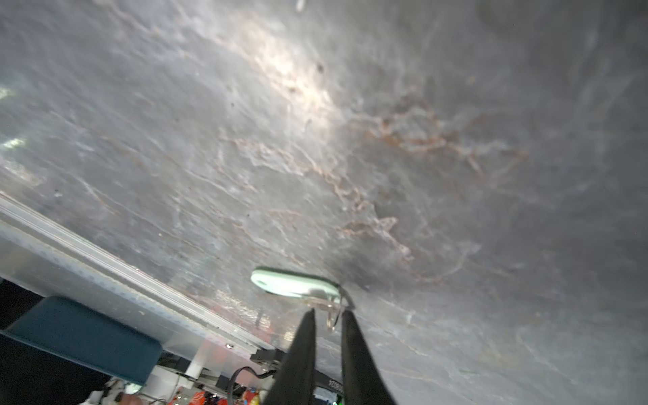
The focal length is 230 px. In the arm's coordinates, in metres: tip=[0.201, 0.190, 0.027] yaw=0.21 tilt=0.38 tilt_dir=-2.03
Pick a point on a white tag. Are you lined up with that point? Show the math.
White tag: pixel (294, 284)
Where the gripper would land: (332, 288)
Gap right in the picture ≈ -0.019 m
Gap up in the picture ≈ -0.005 m
Picture right, in the arm's axes = (cos(yaw), sin(yaw)) = (cos(0.21), sin(0.21)) = (0.978, 0.208)
Picture up, in the arm's axes = (-sin(yaw), cos(yaw)) = (-0.208, 0.978)
Move = gap right · picture right + gap up · picture up = -0.019 · (0.978, 0.208) + (-0.005) · (-0.208, 0.978) = (-0.018, -0.009) m
Goal = tip + move = (0.201, 0.190) + (-0.018, -0.009) = (0.183, 0.181) m
Length of the move = √((-0.018)² + (-0.009)²) = 0.02012 m
Lined up (within 0.02 m)? 0.02012 ≥ 0.02, so no
